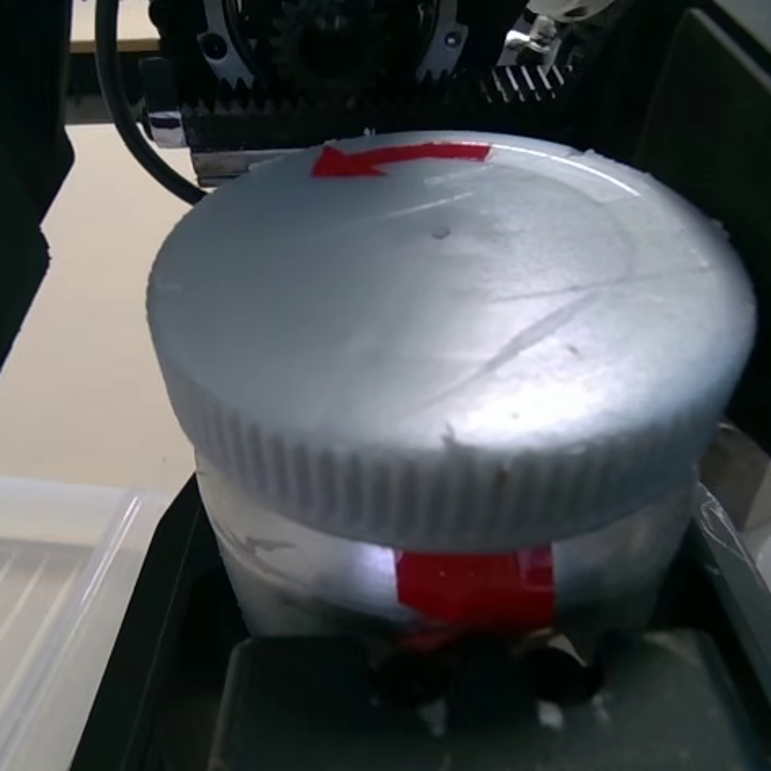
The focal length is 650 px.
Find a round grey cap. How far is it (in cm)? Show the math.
Pixel: (458, 330)
Edge pixels: (154, 341), (750, 341)
Apparent size = 750 − 154 = 596 px
Real size ≈ 5.4 cm
Distance from the camera = focal length × real size / apparent size = 650 × 5.4 / 596 = 5.9 cm
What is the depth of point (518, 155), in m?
0.08
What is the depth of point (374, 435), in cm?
5.1
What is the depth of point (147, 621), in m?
0.08
